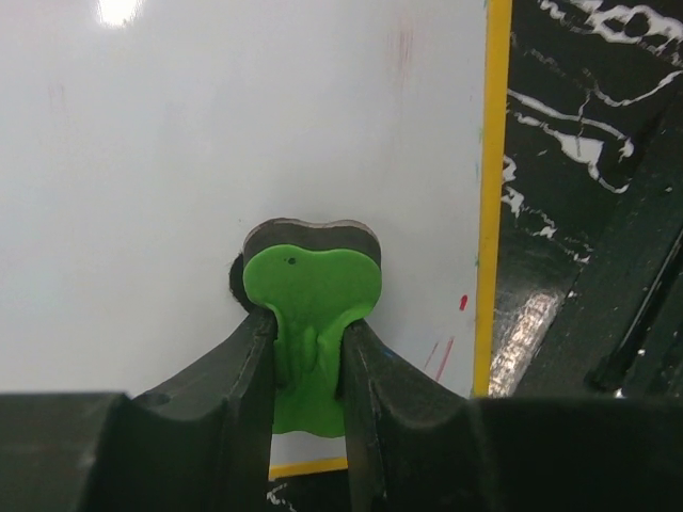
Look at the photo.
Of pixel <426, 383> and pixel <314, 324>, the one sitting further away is pixel <314, 324>.
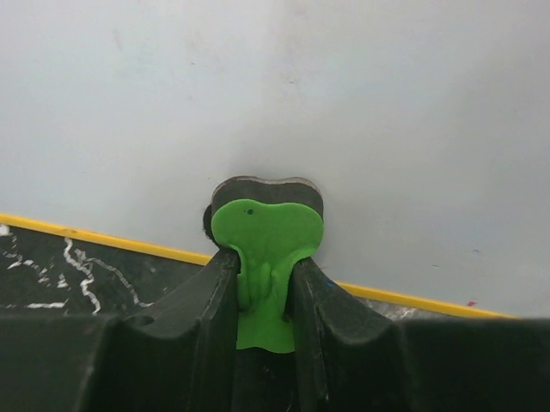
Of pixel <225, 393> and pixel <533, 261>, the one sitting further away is pixel <533, 261>.
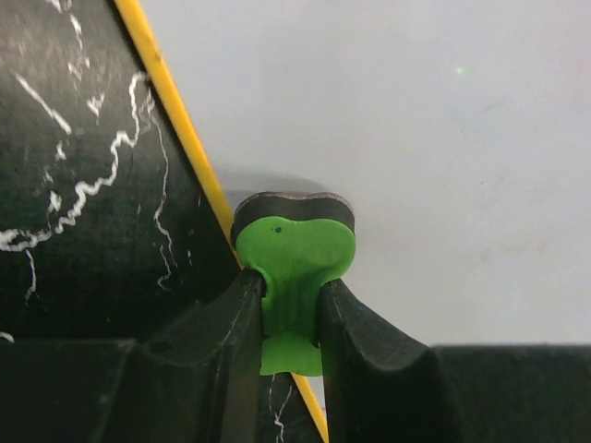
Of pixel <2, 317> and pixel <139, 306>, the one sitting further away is pixel <139, 306>.
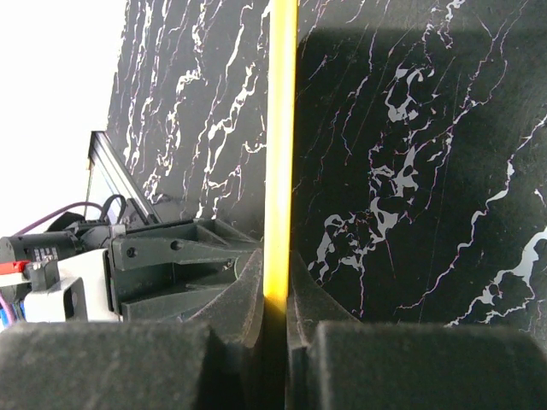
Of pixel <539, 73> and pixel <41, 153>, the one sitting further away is pixel <41, 153>.
